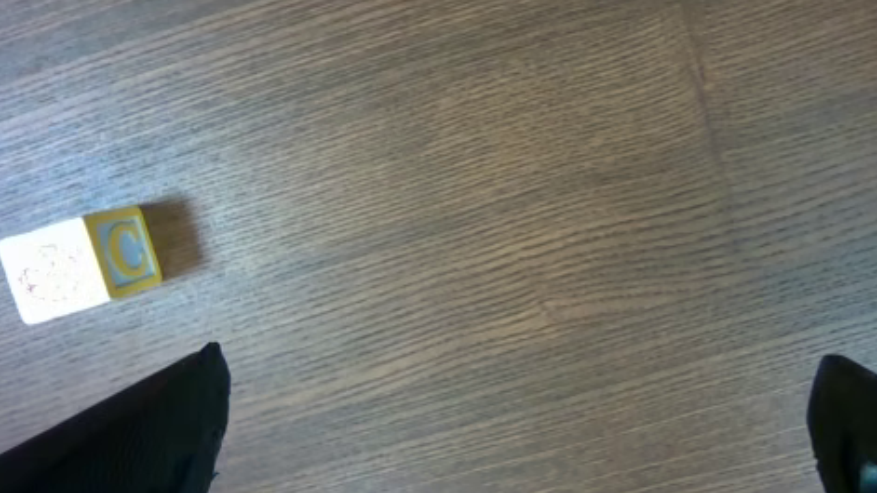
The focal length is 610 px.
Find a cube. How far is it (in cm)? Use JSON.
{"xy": [80, 263], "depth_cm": 19.4}
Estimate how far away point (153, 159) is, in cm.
22.3
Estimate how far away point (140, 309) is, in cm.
22.5
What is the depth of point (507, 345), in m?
0.224
